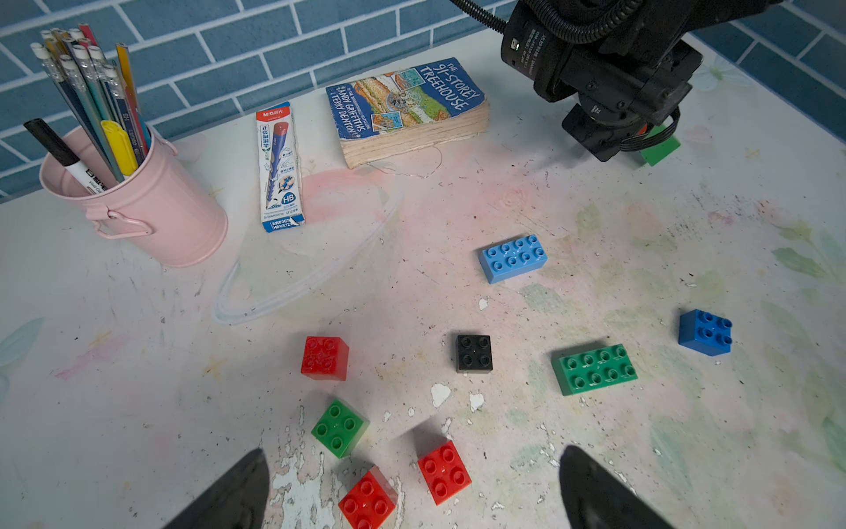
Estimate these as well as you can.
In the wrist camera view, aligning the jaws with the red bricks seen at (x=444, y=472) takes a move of 2.4 cm right and 14.0 cm down.
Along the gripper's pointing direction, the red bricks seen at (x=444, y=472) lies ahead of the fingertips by 8.2 cm.
